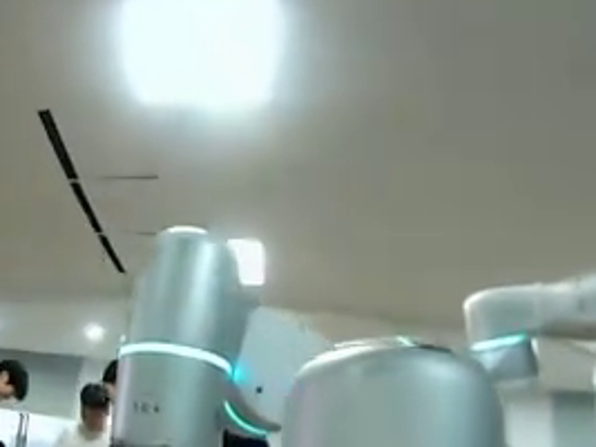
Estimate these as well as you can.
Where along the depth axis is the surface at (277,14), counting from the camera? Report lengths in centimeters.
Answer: around 180.7 centimeters
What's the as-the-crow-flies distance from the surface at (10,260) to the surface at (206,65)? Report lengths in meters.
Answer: around 2.653 meters
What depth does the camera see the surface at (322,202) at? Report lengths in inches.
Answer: around 110.9 inches
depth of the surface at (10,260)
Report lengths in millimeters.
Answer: around 3443 millimeters
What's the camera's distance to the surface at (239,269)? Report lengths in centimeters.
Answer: around 41.9 centimeters
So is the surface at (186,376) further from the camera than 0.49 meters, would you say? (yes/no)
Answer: no
